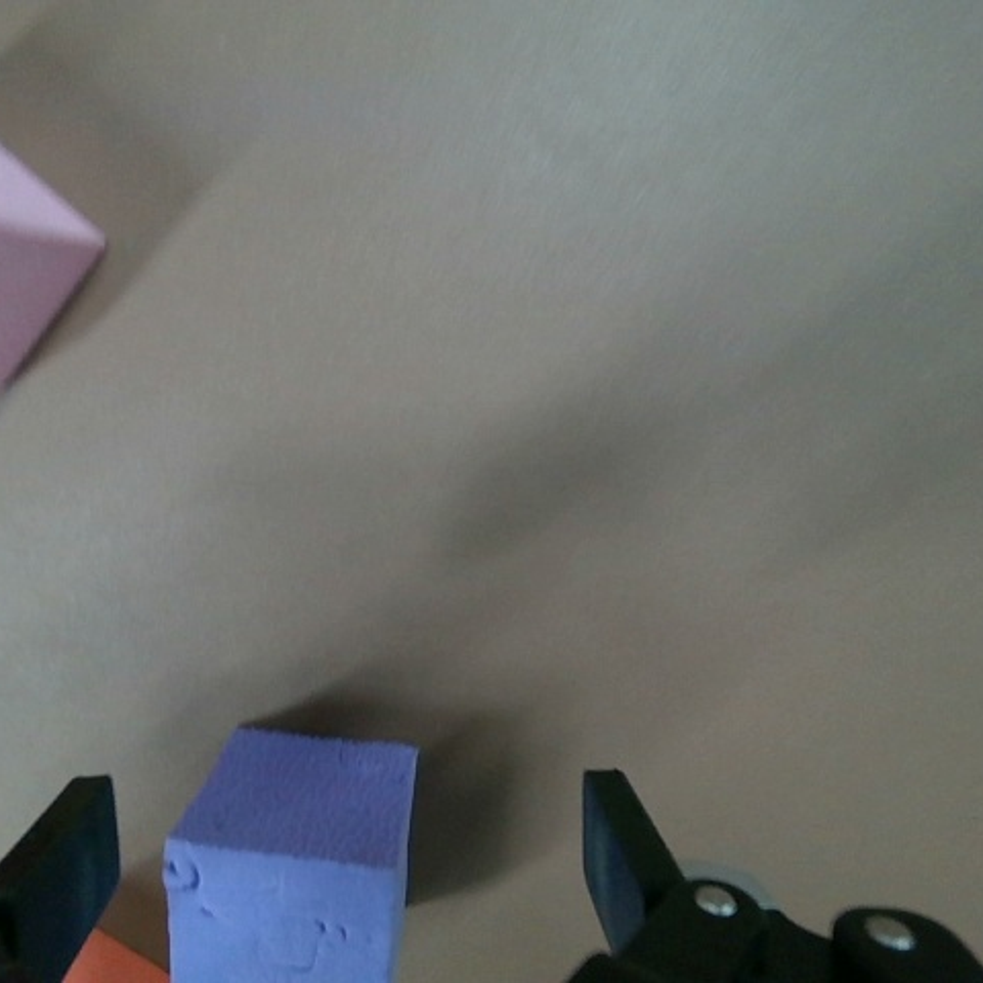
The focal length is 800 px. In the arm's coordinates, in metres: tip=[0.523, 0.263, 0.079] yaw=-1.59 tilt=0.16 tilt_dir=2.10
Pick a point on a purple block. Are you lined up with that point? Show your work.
Purple block: at (287, 855)
Going straight down, the gripper lands at: (401, 637)
Gap right in the picture ≈ -0.020 m
Gap up in the picture ≈ -0.030 m
Picture right, in the arm's axes = (cos(yaw), sin(yaw)) = (cos(-1.59), sin(-1.59)) = (-0.019, -1.000)
Picture up, in the arm's axes = (-sin(yaw), cos(yaw)) = (1.000, -0.019)
Move = gap right × picture right + gap up × picture up = -0.020 × (-0.019, -1.000) + (-0.030) × (1.000, -0.019) = (-0.030, 0.021) m
Goal = tip + move = (0.523, 0.263) + (-0.030, 0.021) = (0.493, 0.284) m
Length of the move = √((-0.030)² + 0.021²) = 0.037 m
Lined up (within 0.02 m)? 0.037 ≥ 0.02, so no
